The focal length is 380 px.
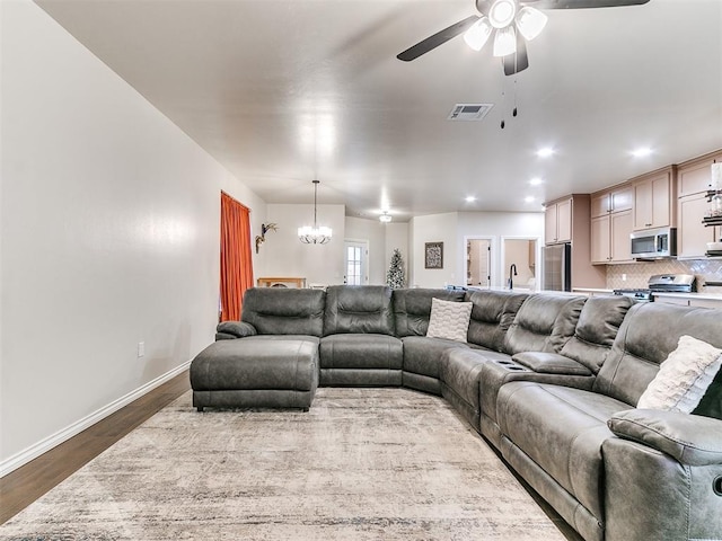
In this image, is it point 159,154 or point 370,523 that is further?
point 159,154

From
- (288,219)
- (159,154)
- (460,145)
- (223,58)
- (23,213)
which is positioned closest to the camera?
(23,213)

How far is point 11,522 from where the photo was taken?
1701 mm

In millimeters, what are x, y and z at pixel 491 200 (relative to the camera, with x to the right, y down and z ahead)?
(2768, -1498, 8109)

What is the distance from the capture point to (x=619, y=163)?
5.34 meters

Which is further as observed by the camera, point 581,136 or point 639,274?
point 639,274

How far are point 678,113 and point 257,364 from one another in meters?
4.51

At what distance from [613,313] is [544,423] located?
1.04 m

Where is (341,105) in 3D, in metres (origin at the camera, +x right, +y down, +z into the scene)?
(-0.18, -1.53, 3.54)

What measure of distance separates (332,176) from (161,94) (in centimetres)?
307

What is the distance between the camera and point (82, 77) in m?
2.70

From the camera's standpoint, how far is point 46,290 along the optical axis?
7.82 ft

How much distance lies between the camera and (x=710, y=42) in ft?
8.31

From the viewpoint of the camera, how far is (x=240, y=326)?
382cm

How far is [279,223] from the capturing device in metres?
8.64

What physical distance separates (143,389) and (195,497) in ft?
6.57

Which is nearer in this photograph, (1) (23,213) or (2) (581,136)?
(1) (23,213)

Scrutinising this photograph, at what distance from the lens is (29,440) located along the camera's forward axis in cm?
227

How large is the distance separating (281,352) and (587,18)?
3.09m

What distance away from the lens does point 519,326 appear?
330 centimetres

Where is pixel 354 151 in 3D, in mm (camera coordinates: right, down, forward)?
(-79, -1523, 4887)

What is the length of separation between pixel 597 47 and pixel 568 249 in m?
5.37

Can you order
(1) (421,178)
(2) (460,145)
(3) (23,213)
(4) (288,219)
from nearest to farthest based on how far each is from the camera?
(3) (23,213)
(2) (460,145)
(1) (421,178)
(4) (288,219)
